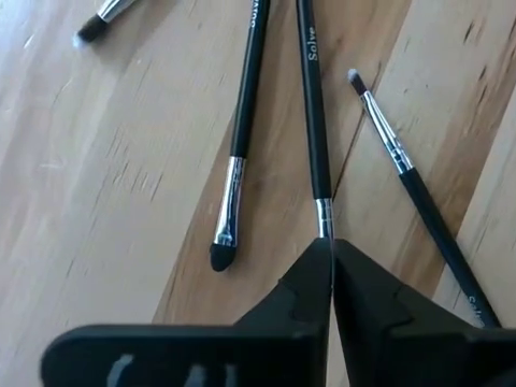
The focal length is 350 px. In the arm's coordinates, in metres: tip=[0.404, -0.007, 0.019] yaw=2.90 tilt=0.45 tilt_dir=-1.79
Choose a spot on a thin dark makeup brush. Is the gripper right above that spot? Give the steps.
Thin dark makeup brush: at (319, 166)
Where the gripper would land: (334, 254)
Gap right in the image ~ -0.005 m
Gap up in the image ~ 0.031 m
Image right, in the arm's axes = (cos(yaw), sin(yaw)) = (cos(2.90), sin(2.90)) = (-0.971, 0.239)
Image up, in the arm's axes = (-sin(yaw), cos(yaw)) = (-0.239, -0.971)
Move = gap right * image right + gap up * image up = -0.005 * (-0.971, 0.239) + 0.031 * (-0.239, -0.971) = (-0.003, -0.031) m
Target = tip + move = (0.404, -0.007) + (-0.003, -0.031) = (0.401, -0.038) m
Distance to move = sqrt((-0.003)**2 + (-0.031)**2) = 0.031 m
Lined up (within 0.02 m)? 0.031 >= 0.02, so no
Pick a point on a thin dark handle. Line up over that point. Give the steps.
Thin dark handle: at (411, 177)
Where the gripper would land: (334, 254)
Gap right in the image ~ 0.027 m
Gap up in the image ~ 0.026 m
Image right, in the arm's axes = (cos(yaw), sin(yaw)) = (cos(2.90), sin(2.90)) = (-0.971, 0.239)
Image up, in the arm's axes = (-sin(yaw), cos(yaw)) = (-0.239, -0.971)
Move = gap right * image right + gap up * image up = 0.027 * (-0.971, 0.239) + 0.026 * (-0.239, -0.971) = (-0.032, -0.019) m
Target = tip + move = (0.404, -0.007) + (-0.032, -0.019) = (0.372, -0.026) m
Distance to move = sqrt((-0.032)**2 + (-0.019)**2) = 0.037 m
Lined up before the move (within 0.02 m)? 0.037 >= 0.02, so no
